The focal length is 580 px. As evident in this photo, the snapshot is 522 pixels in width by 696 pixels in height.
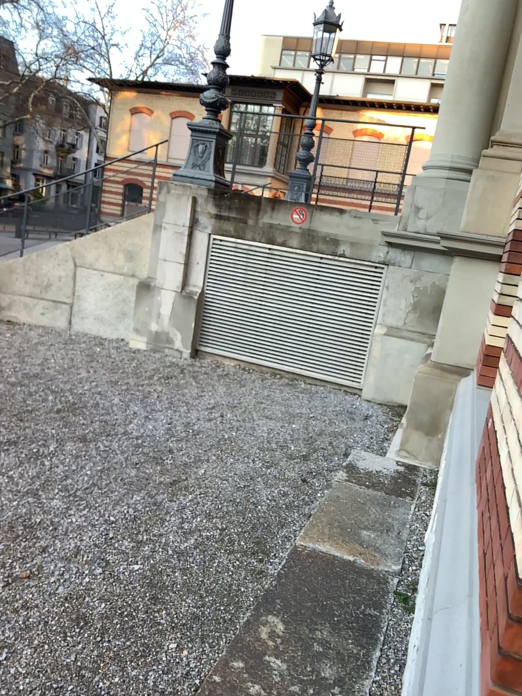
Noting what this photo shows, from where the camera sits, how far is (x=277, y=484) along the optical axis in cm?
416

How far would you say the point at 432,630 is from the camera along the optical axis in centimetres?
153

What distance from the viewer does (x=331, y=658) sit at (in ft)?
7.91

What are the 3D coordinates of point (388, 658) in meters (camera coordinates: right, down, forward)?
(0.54, 1.34, 2.46)

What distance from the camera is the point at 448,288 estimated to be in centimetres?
488

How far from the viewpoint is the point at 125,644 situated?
7.72ft

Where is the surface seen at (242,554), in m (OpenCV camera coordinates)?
(-0.10, 1.16, 3.14)

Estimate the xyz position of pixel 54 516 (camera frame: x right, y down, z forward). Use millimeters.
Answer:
(-1143, 979, 3230)

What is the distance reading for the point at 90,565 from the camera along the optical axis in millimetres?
2824

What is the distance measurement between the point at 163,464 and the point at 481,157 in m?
3.45

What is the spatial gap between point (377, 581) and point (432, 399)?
2151 mm

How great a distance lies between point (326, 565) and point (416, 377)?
225 cm

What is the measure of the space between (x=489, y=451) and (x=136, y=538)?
190 centimetres

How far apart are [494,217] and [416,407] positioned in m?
1.66

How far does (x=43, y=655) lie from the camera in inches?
87.9

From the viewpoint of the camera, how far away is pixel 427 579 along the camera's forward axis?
1812 millimetres

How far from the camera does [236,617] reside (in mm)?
2617

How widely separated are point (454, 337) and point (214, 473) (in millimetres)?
2276
